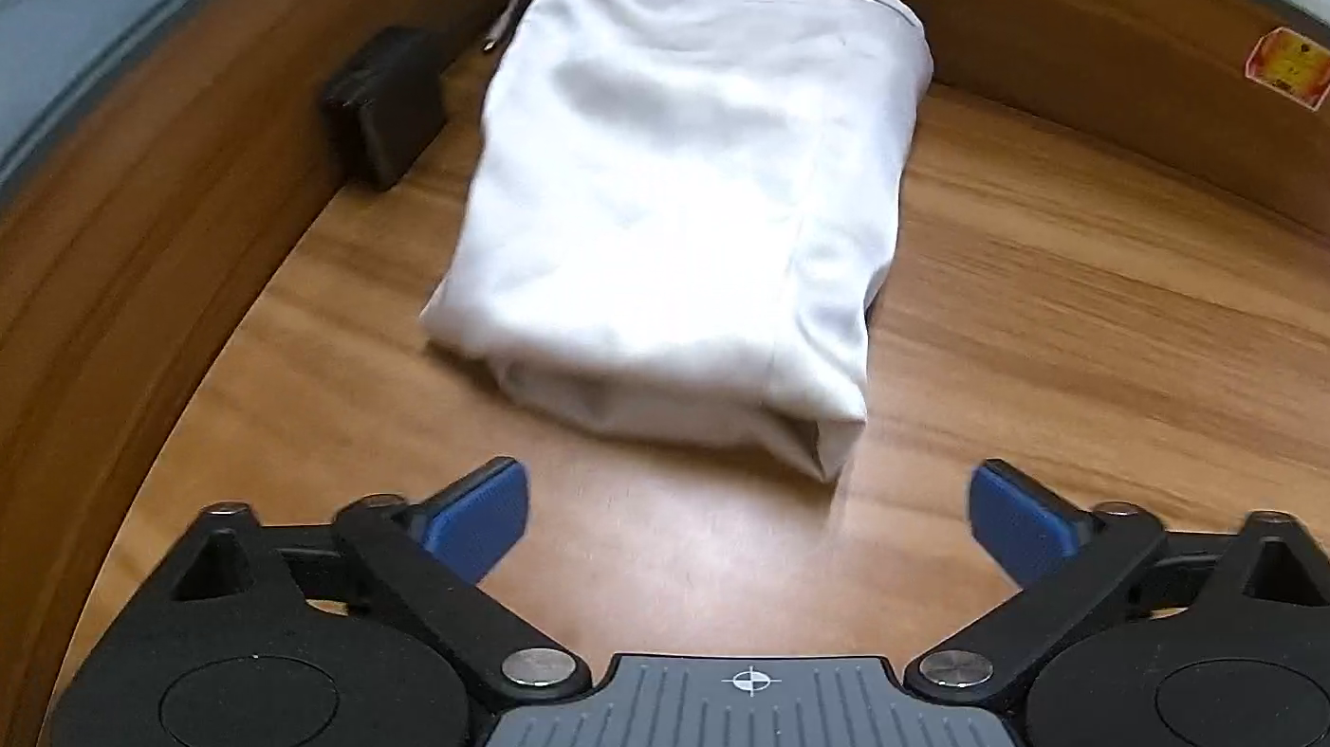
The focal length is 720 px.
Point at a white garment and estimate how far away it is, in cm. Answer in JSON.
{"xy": [676, 242], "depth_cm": 24.9}
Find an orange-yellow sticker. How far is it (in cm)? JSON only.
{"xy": [1283, 62], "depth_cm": 30.3}
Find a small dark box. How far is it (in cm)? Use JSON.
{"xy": [381, 109], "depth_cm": 29.0}
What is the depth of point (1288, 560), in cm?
7.1
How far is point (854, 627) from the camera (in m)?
0.218
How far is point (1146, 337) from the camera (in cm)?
30.5
